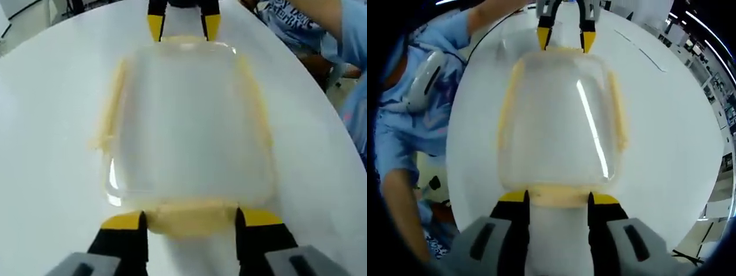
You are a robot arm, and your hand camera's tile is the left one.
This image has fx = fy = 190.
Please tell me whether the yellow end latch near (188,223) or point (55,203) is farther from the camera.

Point (55,203)

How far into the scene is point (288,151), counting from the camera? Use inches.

6.9 inches

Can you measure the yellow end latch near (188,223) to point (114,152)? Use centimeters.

10.7 centimeters

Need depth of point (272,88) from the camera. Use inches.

8.2 inches

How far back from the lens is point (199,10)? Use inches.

11.4 inches

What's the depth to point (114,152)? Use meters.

0.177 meters

